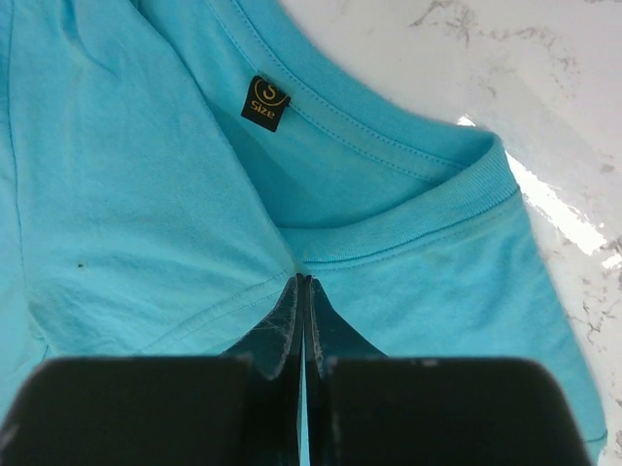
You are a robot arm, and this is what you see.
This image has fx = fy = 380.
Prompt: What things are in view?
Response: Blue garment, black tag, black gripper

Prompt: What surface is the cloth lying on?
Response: It is lying on a shiny white surface with grey marbling.

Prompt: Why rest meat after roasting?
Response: Resting helps the meat keep its juices when it is cut.

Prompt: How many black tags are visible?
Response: One

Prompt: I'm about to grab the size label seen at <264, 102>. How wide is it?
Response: about 16 millimetres

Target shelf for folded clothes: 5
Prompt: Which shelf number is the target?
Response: The target is shelf 5.

